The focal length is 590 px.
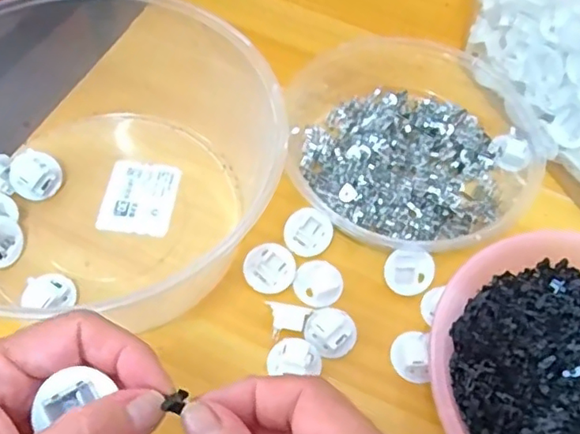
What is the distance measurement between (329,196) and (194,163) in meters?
0.103

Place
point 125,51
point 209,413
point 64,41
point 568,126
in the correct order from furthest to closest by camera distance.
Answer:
point 64,41 > point 125,51 > point 568,126 > point 209,413

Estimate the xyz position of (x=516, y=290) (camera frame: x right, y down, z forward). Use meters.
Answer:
(0.147, 0.048, 0.384)

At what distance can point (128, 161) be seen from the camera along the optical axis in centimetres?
43.5

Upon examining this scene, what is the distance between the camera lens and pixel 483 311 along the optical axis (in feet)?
1.211

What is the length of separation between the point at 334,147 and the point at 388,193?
0.054 meters

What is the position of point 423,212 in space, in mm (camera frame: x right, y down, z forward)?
(95, -3, 424)

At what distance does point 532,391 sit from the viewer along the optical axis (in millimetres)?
351

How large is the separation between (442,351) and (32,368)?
0.229 metres

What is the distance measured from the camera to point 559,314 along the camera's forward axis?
0.378 m

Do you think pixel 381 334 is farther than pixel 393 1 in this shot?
No

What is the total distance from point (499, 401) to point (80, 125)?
1.112ft

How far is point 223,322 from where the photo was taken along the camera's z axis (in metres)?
0.386

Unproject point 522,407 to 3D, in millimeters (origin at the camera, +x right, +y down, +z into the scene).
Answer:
(134, 110, 341)

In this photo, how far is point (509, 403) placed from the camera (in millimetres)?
340

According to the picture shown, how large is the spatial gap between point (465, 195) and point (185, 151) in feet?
0.691

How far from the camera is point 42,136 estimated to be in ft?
1.420

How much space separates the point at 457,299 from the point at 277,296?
114mm

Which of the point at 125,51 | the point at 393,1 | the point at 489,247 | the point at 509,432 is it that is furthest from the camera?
the point at 393,1

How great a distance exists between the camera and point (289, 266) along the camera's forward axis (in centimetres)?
39.3

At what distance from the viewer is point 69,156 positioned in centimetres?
42.5

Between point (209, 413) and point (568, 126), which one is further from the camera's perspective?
point (568, 126)
